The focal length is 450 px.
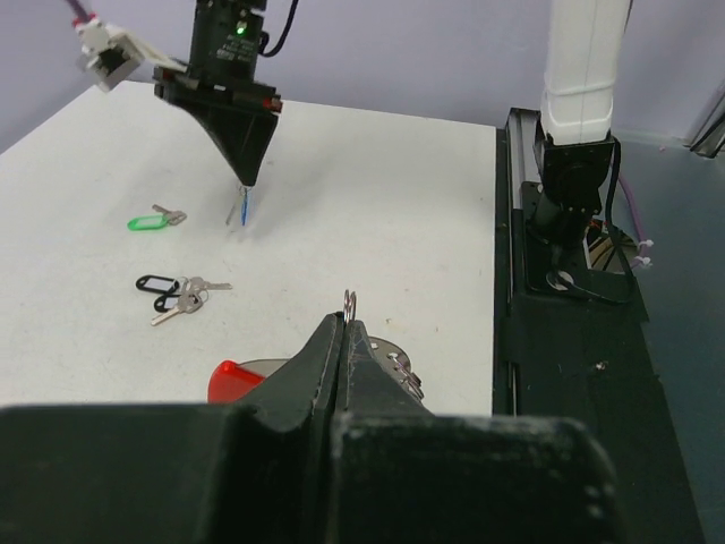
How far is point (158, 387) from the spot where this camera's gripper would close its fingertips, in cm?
32.1

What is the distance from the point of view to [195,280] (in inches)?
19.10

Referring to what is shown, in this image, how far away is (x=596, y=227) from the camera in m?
0.557

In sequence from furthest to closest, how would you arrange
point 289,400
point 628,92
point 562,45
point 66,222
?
point 628,92 → point 66,222 → point 562,45 → point 289,400

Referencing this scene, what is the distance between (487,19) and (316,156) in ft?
1.066

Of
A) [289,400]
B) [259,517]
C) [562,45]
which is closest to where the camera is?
[259,517]

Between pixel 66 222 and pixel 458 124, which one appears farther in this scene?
pixel 458 124

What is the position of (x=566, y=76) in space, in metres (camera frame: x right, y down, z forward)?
(0.182, -0.177, 0.389)

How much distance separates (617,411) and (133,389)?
1.437 feet

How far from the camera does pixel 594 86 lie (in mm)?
389

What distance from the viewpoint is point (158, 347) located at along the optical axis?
0.430 m

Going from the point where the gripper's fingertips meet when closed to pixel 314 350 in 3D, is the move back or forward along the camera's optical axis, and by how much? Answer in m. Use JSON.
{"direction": "back", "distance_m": 0.038}

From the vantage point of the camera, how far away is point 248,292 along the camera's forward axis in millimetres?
477

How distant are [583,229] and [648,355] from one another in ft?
0.498

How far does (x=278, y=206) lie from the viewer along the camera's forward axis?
0.573 metres

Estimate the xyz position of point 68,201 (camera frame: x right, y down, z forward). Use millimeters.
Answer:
(-377, -98, 570)

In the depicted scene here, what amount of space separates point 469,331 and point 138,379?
321mm

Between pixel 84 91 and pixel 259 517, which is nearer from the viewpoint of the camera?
pixel 259 517

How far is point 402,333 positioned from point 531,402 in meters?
0.135

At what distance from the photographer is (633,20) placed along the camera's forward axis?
613 millimetres

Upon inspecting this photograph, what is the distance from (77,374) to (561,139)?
506 millimetres

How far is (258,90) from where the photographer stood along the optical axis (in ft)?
1.293

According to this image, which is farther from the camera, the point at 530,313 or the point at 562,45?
the point at 530,313

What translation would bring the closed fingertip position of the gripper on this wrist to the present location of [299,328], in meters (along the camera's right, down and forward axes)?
(-0.056, 0.034, 0.300)

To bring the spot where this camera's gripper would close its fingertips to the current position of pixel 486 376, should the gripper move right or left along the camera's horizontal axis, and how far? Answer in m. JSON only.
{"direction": "right", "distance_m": 0.124}

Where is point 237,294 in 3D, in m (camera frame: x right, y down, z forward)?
(-0.131, 0.018, 0.477)

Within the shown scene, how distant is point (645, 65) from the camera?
2.130ft
